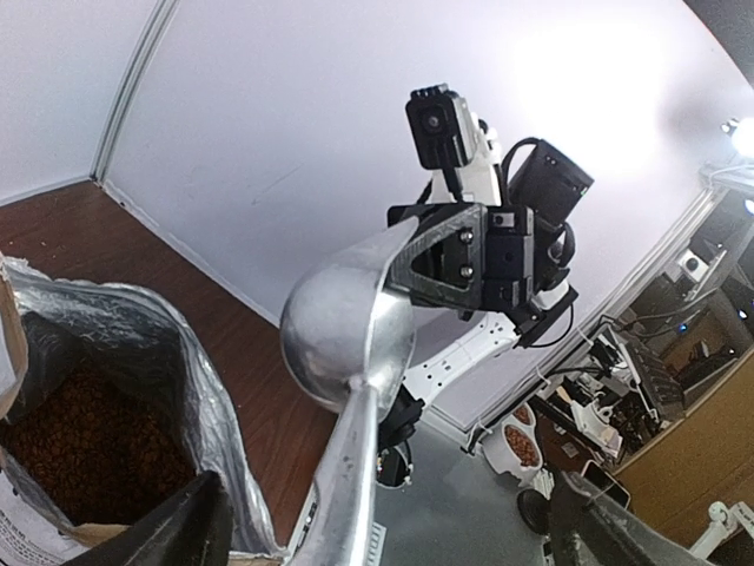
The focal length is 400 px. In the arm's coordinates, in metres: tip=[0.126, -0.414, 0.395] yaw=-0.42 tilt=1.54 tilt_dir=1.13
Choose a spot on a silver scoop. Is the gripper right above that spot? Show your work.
Silver scoop: pixel (351, 377)
Where the gripper would land: below the picture
Gap right in the picture ≈ -0.016 m
Gap up in the picture ≈ 0.039 m
Picture right, in the arm's axes = (cos(yaw), sin(yaw)) = (cos(-0.42), sin(-0.42)) = (0.913, -0.408)
Picture up, in the arm's axes = (-sin(yaw), cos(yaw)) = (0.408, 0.913)
Move = gap right · picture right + gap up · picture up = -0.016 · (0.913, -0.408) + 0.039 · (0.408, 0.913) = (0.001, 0.042) m
New position = tip + move = (0.126, -0.414) + (0.001, 0.042) = (0.127, -0.372) m
Distance to move = √(0.001² + 0.042²) = 0.042 m
Lined up (within 0.02 m)? 0.042 ≥ 0.02, so no
